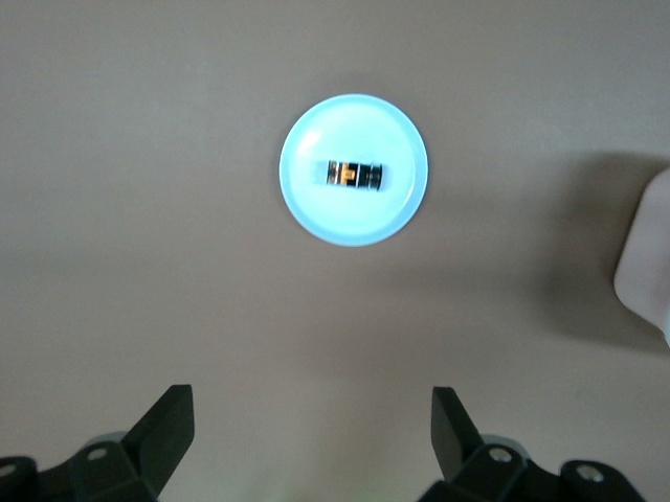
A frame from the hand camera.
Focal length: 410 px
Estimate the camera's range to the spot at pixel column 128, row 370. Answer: I'd estimate 23.7 inches.
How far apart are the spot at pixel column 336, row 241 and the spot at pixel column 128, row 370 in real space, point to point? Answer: About 14.7 inches, straight-line.
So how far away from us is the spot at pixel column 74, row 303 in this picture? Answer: About 22.8 inches.
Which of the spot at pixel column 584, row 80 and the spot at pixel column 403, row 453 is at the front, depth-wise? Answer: The spot at pixel column 584, row 80 is closer to the camera.
